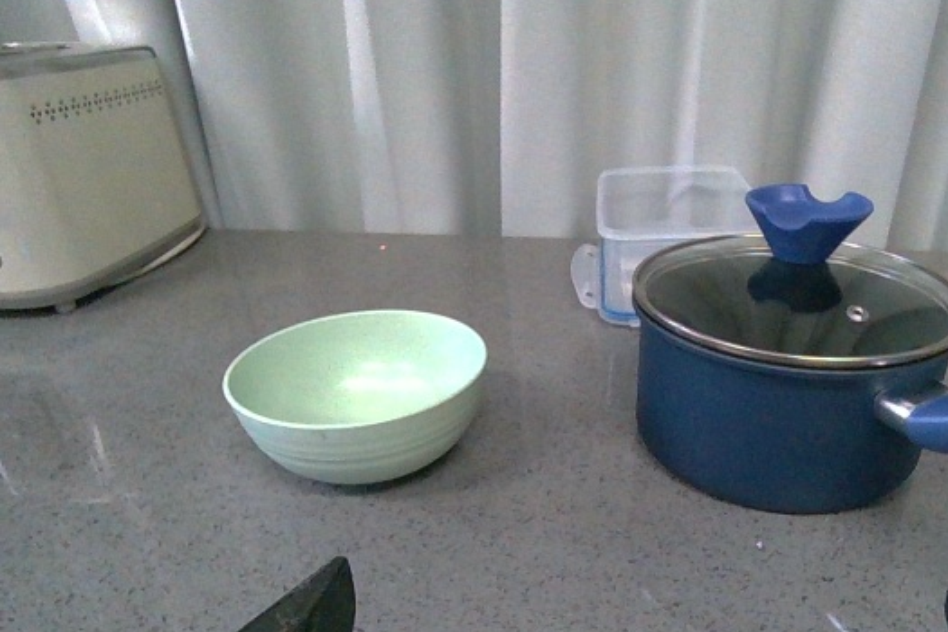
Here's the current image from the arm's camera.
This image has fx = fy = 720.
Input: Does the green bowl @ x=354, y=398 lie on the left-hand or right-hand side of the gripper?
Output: Left
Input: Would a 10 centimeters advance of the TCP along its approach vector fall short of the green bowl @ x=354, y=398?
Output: Yes
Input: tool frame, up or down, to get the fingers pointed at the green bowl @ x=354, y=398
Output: Down
